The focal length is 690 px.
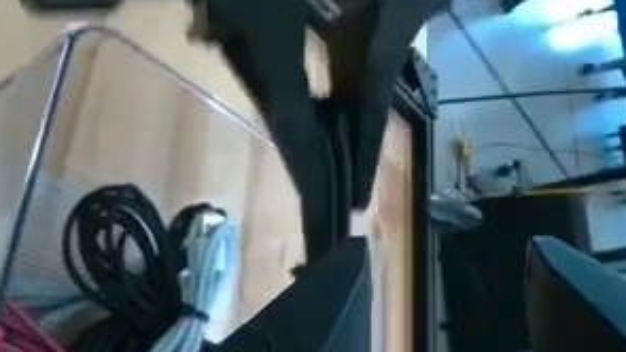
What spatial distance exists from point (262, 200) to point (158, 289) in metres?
0.163

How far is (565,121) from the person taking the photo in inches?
158.67

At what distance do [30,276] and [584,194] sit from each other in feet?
8.676

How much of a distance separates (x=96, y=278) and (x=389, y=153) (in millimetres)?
405

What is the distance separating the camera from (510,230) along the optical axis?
2.658m

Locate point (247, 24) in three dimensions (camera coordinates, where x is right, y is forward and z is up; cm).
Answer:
(-1.8, 19.9, 4.3)

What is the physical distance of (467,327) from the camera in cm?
267.6

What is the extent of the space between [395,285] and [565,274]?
21.86 inches

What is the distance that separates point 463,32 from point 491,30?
17.24 inches

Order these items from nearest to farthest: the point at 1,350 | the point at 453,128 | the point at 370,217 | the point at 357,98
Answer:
1. the point at 357,98
2. the point at 1,350
3. the point at 370,217
4. the point at 453,128

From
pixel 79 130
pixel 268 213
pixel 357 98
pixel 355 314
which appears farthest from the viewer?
pixel 268 213

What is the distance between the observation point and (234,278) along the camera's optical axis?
0.455 meters

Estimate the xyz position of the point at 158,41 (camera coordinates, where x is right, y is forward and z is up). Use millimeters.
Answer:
(-94, 437, 84)

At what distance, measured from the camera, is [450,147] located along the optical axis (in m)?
3.174

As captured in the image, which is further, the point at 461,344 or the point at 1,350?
the point at 461,344

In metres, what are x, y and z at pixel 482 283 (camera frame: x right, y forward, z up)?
(0.671, 2.676, -0.421)

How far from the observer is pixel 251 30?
7.88 inches

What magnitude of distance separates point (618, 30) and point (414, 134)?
3.743 meters

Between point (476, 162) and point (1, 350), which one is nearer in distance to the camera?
point (1, 350)

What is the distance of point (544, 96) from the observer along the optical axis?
4.097 meters

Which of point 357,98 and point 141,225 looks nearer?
point 357,98

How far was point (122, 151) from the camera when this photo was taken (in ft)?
1.306

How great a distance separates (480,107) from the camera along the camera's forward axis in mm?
3600
